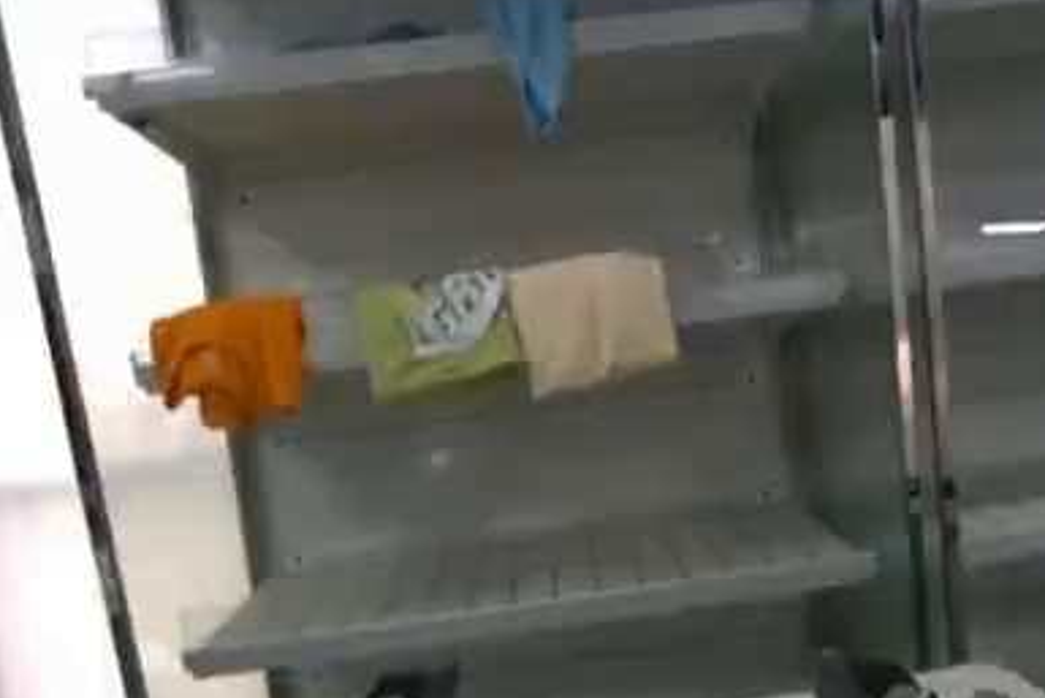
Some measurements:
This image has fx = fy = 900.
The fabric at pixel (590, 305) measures 189 millimetres across.
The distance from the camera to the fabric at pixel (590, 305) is 1116 millimetres.
